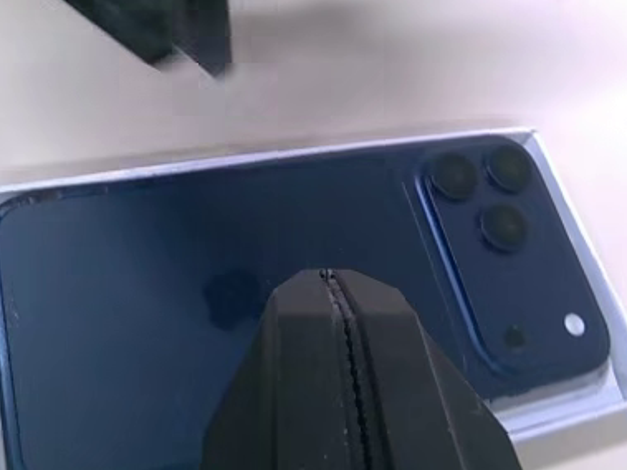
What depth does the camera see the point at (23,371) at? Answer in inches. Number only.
5.5
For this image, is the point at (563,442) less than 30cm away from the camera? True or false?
True.
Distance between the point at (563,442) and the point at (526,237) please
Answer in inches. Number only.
2.4
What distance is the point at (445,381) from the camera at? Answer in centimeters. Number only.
7.1
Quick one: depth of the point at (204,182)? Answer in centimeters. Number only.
17.7
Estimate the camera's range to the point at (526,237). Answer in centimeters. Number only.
19.7
